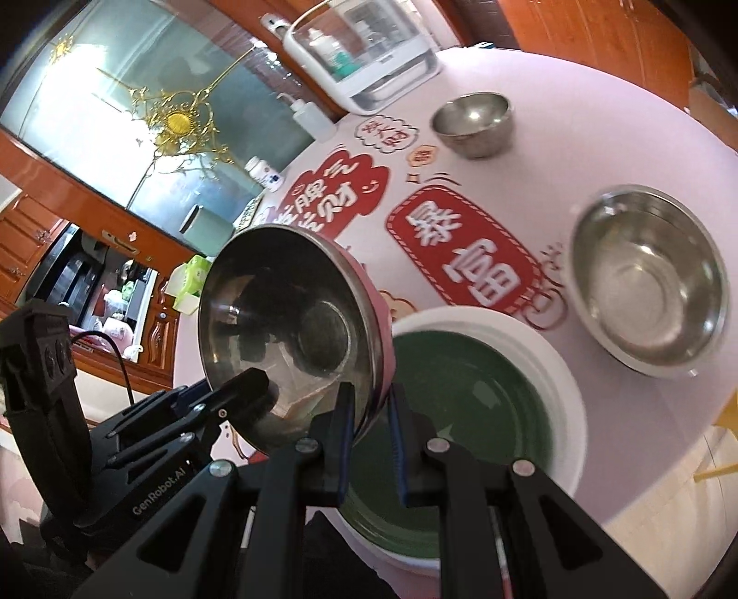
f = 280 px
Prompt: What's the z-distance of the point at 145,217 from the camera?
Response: 23.9 in

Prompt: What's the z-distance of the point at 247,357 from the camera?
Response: 6.5 in

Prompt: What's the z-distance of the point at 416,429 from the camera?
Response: 3.4 in

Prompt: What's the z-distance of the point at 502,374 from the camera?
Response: 6.8 in

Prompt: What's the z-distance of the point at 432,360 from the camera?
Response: 8.1 in

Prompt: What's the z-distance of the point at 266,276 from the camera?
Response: 6.3 in

